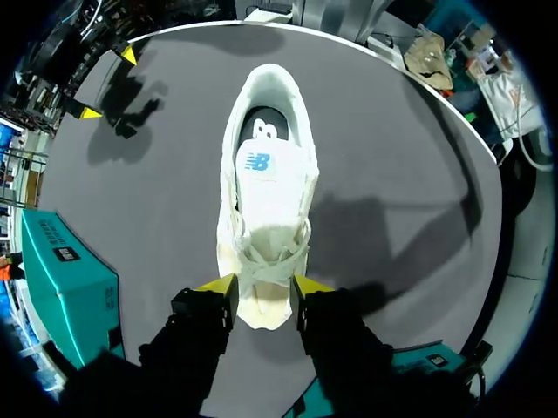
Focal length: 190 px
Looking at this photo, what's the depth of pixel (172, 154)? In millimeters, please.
Approx. 246 millimeters.
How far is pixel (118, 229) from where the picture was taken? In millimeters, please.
Approx. 236 millimeters.
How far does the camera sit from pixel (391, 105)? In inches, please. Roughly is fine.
Approx. 10 inches.
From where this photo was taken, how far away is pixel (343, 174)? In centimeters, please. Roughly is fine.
Approx. 25 centimeters.
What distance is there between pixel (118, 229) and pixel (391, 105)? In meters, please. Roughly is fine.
Approx. 0.55 meters.
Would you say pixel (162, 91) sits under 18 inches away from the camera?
Yes.
